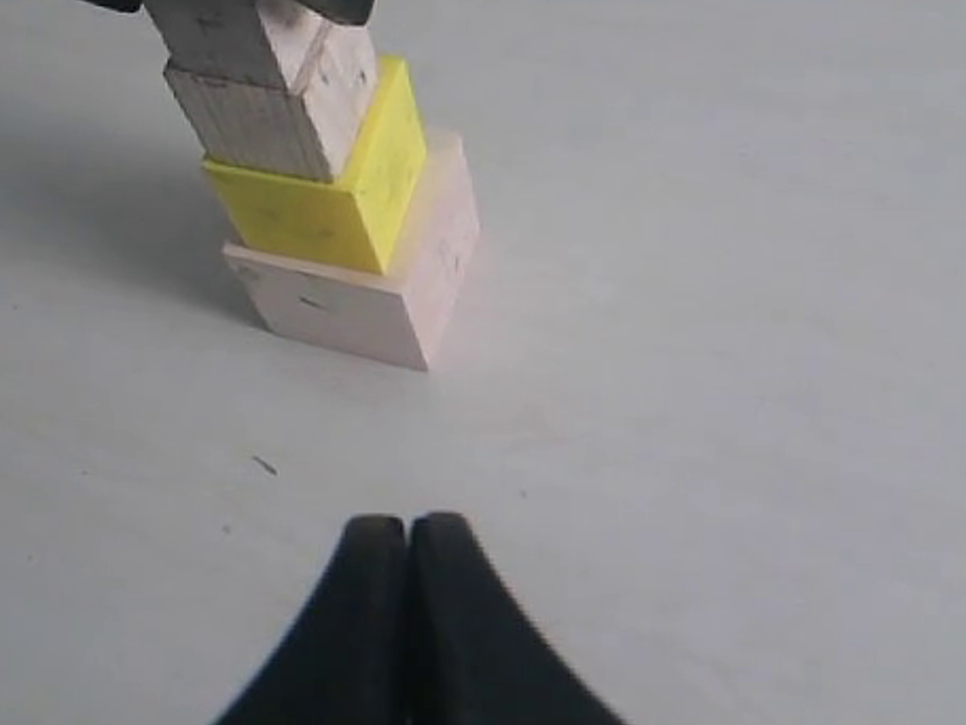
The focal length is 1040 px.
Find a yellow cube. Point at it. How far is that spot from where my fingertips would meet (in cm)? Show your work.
Where the fingertips would meet: at (407, 595), depth ≈ 12.0 cm
Yellow cube: at (344, 225), depth ≈ 38.0 cm
Forward = object depth − fingertip depth = 38.0 − 12.0 = 26.0 cm
Right of the fingertips ≈ -2.0 cm
Down from the fingertips ≈ -6.2 cm
Straight-line distance = √(forward² + right² + down²) = √(26.0² + (-2.0)² + (-6.2)²) = 26.8 cm
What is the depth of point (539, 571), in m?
0.424
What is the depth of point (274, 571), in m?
0.446
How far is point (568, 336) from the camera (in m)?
0.469
